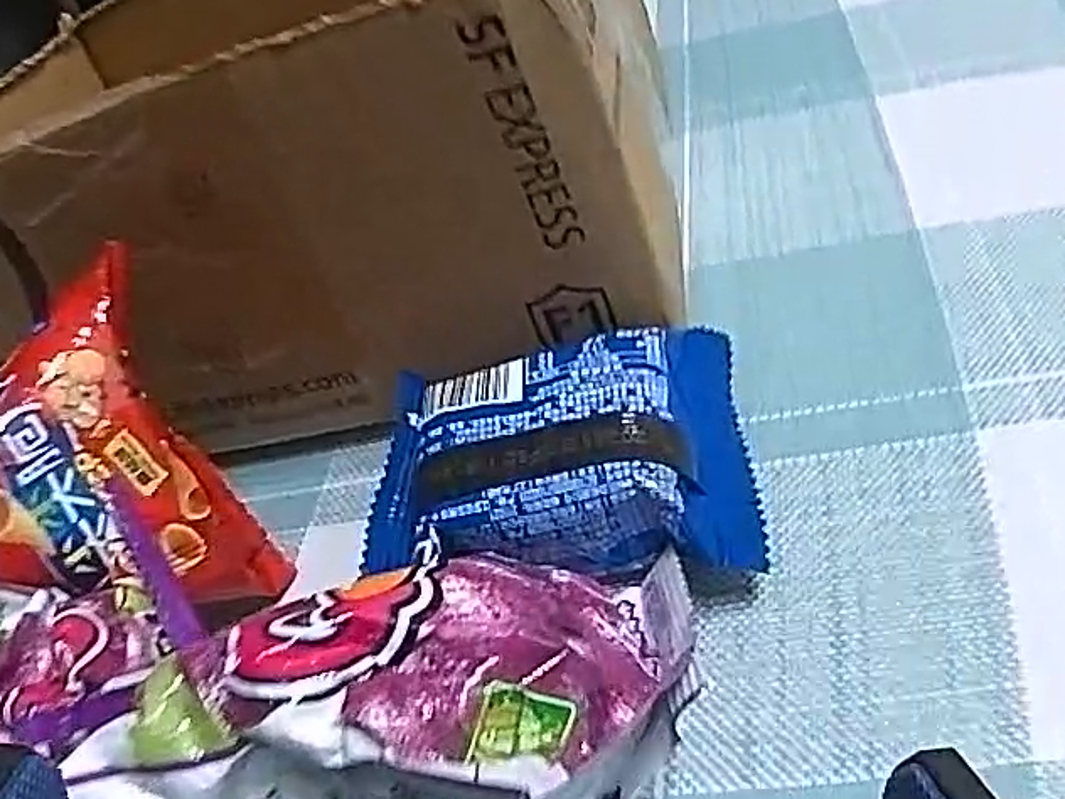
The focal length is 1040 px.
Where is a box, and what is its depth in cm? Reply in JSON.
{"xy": [326, 157], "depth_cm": 19.6}
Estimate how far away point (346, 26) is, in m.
0.174
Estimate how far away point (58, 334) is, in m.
0.200
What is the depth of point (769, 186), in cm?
26.9
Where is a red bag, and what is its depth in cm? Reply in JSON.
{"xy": [73, 477], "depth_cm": 19.3}
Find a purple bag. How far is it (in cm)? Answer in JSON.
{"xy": [359, 713], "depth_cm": 12.8}
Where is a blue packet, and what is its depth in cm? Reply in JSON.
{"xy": [561, 461], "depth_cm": 18.4}
